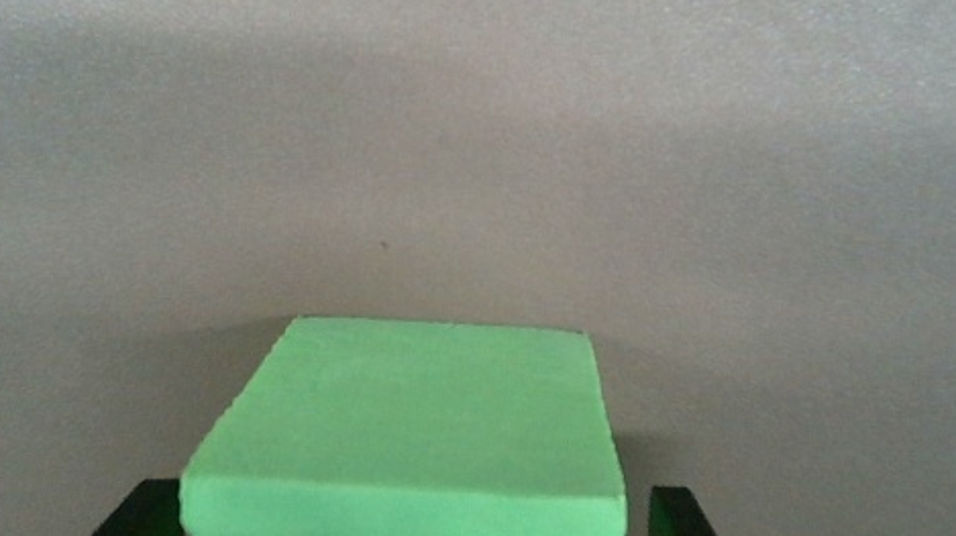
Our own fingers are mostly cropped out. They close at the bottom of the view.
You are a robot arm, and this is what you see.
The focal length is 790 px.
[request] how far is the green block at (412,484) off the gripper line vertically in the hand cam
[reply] Up: 1.3 inches.
